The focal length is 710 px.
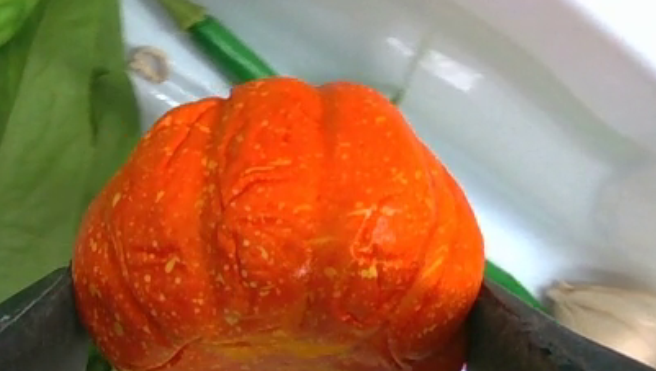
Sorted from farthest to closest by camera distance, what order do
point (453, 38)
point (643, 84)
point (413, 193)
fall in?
point (453, 38) → point (643, 84) → point (413, 193)

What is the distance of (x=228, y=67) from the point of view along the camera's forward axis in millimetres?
246

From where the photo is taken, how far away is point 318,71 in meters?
0.25

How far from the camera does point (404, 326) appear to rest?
113 millimetres

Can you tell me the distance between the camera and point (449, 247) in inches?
4.58

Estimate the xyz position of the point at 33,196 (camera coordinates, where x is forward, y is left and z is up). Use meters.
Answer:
(0.201, 0.086, -0.003)

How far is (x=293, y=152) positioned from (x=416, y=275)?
0.091ft

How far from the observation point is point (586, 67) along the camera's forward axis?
0.534 ft

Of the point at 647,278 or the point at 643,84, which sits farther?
the point at 647,278

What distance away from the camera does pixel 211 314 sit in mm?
109

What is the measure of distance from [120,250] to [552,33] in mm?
102

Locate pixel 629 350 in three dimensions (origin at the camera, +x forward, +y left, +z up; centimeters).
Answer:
(28.9, -12.0, -6.7)

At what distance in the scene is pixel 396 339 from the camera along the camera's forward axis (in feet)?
0.38

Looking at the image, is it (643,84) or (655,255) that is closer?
(643,84)

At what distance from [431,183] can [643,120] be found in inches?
3.12

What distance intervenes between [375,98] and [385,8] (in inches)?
2.60

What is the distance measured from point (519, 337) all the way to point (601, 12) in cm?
7.1

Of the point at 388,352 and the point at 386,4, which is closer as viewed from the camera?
the point at 388,352

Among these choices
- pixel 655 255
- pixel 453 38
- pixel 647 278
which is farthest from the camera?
pixel 647 278

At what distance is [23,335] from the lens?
0.10m

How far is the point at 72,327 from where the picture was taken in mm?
124

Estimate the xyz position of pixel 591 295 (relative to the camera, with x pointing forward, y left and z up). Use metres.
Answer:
(0.308, -0.112, -0.047)
